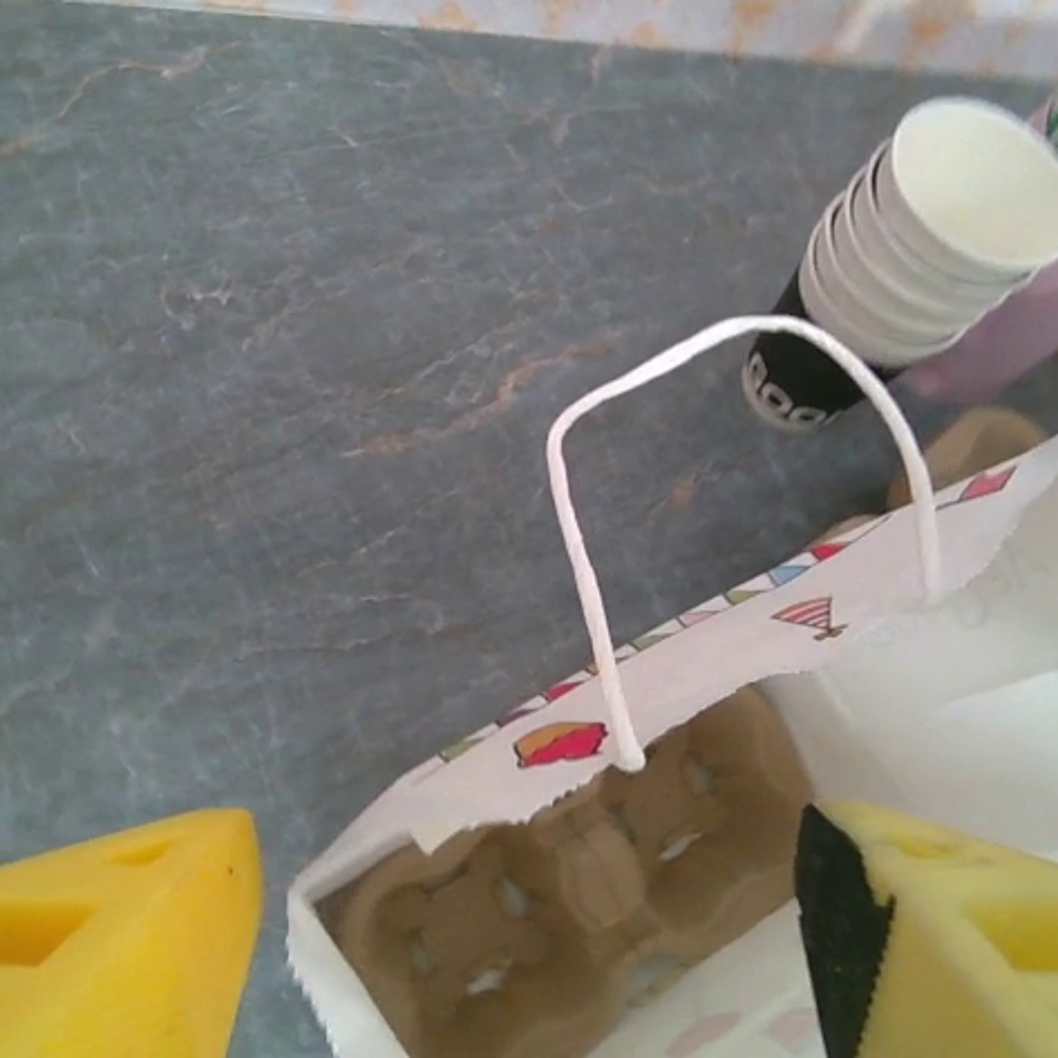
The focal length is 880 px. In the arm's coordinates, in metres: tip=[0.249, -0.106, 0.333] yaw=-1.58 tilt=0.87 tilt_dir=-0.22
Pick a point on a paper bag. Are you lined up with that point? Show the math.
Paper bag: at (857, 589)
Spot straight below the gripper: (354, 882)
Gap right in the image ~ 0.100 m
Gap up in the image ~ 0.061 m
Image right, in the arm's axes = (cos(yaw), sin(yaw)) = (cos(-1.58), sin(-1.58)) = (-0.009, -1.000)
Image up, in the arm's axes = (-sin(yaw), cos(yaw)) = (1.000, -0.009)
Move = gap right * image right + gap up * image up = 0.100 * (-0.009, -1.000) + 0.061 * (1.000, -0.009) = (0.060, -0.101) m
Target = tip + move = (0.249, -0.106) + (0.060, -0.101) = (0.309, -0.207) m
Distance to move = sqrt(0.060**2 + (-0.101)**2) = 0.117 m
Lined up (within 0.02 m)? 0.117 >= 0.02, so no
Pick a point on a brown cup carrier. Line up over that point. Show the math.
Brown cup carrier: at (508, 945)
Spot straight below the gripper: (354, 882)
Gap right in the image ~ 0.067 m
Gap up in the image ~ -0.026 m
Image right, in the arm's axes = (cos(yaw), sin(yaw)) = (cos(-1.58), sin(-1.58)) = (-0.009, -1.000)
Image up, in the arm's axes = (-sin(yaw), cos(yaw)) = (1.000, -0.009)
Move = gap right * image right + gap up * image up = 0.067 * (-0.009, -1.000) + (-0.026) * (1.000, -0.009) = (-0.027, -0.067) m
Target = tip + move = (0.249, -0.106) + (-0.027, -0.067) = (0.222, -0.173) m
Distance to move = sqrt((-0.027)**2 + (-0.067)**2) = 0.072 m
Lined up to begin with (within 0.02 m)? 0.072 >= 0.02, so no
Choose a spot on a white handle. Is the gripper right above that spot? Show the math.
White handle: at (927, 515)
Spot straight below the gripper: (354, 882)
Gap right in the image ~ 0.107 m
Gap up in the image ~ 0.072 m
Image right, in the arm's axes = (cos(yaw), sin(yaw)) = (cos(-1.58), sin(-1.58)) = (-0.009, -1.000)
Image up, in the arm's axes = (-sin(yaw), cos(yaw)) = (1.000, -0.009)
Move = gap right * image right + gap up * image up = 0.107 * (-0.009, -1.000) + 0.072 * (1.000, -0.009) = (0.071, -0.108) m
Target = tip + move = (0.249, -0.106) + (0.071, -0.108) = (0.320, -0.214) m
Distance to move = sqrt(0.071**2 + (-0.108)**2) = 0.129 m
Lined up (within 0.02 m)? 0.129 >= 0.02, so no
